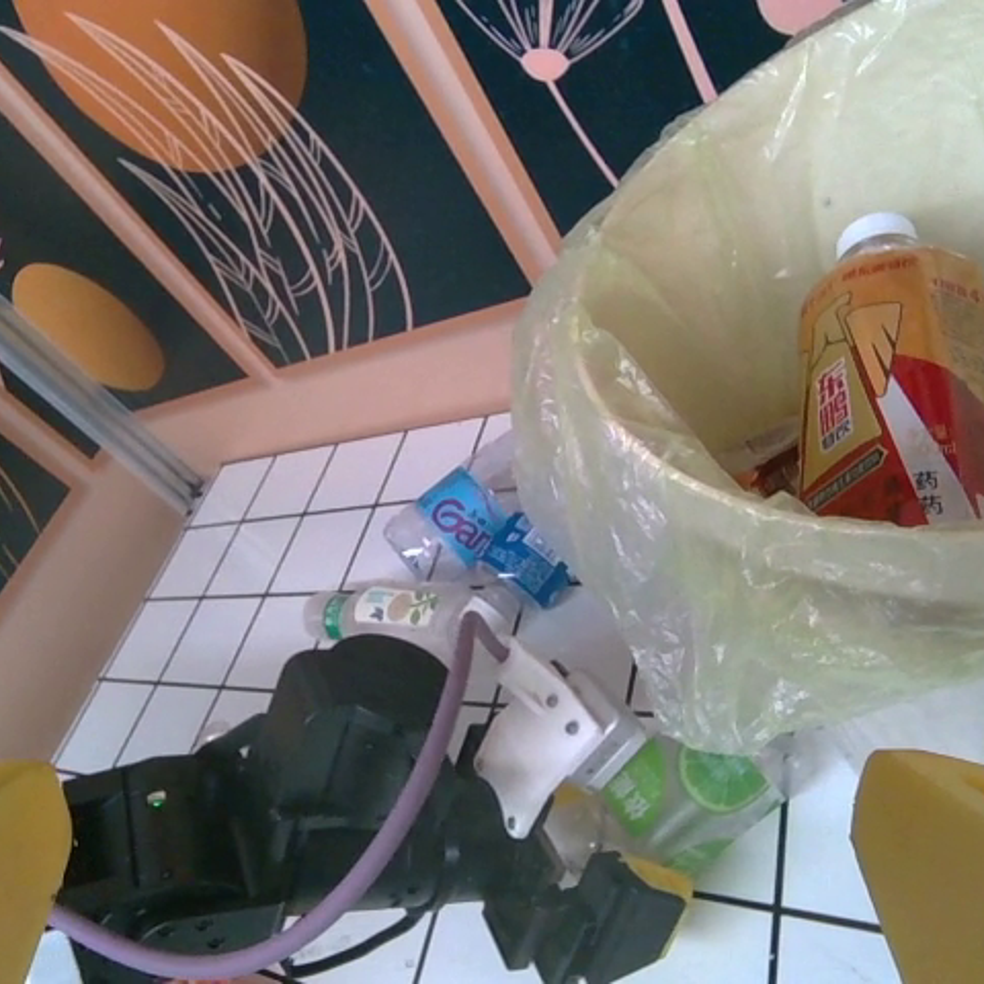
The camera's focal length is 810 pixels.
The bottle at (921, 429) should sit in the middle of the final image. Trimming is not allowed, only adding canvas: which side, left or right?
right
Which of the white cap at (880, 224) or the bottle at (921, 429) survives longer if the picture is cropped downward from its top?
the bottle
